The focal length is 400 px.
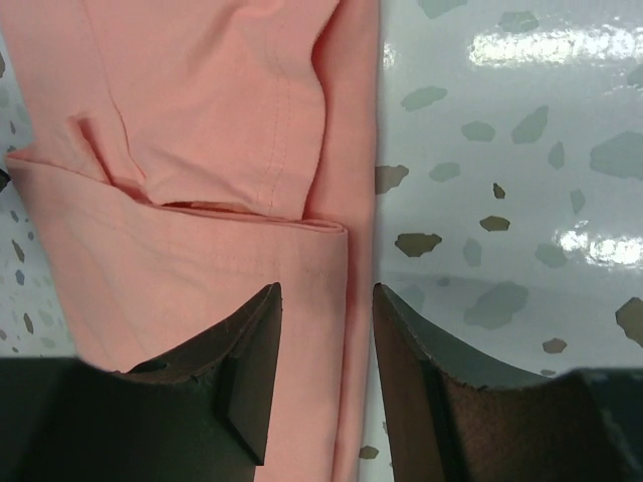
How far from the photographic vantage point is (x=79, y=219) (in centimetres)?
23.9

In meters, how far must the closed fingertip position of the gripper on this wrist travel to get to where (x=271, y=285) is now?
0.021

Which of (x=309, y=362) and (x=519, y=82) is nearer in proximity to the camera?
(x=519, y=82)

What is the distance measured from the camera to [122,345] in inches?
10.21

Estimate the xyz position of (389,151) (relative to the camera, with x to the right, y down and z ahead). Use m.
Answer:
(0.024, -0.039, 0.159)

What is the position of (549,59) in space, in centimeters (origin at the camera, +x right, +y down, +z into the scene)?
(7.1, -6.1, 12.7)

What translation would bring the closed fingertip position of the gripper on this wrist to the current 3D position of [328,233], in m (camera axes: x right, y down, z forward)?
(0.001, -0.024, 0.015)

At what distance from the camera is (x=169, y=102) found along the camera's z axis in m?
0.189

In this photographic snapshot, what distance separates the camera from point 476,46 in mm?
135

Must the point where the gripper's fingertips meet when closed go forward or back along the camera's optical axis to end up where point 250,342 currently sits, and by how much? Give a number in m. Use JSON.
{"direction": "back", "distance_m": 0.057}

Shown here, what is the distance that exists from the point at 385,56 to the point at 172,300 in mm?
161

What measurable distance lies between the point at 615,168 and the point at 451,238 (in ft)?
0.192

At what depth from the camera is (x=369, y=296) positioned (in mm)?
180

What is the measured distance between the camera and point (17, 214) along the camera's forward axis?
298mm

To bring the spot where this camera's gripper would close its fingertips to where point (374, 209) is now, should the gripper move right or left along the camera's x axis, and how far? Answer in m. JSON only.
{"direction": "right", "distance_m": 0.020}

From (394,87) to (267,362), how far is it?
0.360 ft

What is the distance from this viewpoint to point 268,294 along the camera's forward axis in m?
0.131

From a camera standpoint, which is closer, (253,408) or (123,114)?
(253,408)

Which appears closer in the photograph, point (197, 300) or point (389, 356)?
point (389, 356)

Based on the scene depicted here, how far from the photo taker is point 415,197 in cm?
16.0

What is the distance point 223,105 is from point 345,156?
0.062m

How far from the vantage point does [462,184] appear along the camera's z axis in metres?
0.150

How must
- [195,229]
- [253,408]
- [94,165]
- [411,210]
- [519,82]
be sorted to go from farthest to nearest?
[94,165]
[195,229]
[411,210]
[519,82]
[253,408]

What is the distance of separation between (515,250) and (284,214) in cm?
9.4

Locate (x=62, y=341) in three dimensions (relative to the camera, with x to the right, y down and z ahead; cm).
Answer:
(-22.1, 7.9, 32.4)

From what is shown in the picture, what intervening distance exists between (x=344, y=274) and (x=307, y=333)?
0.035 m

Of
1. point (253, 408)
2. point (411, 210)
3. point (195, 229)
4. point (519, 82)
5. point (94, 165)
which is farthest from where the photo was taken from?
point (94, 165)
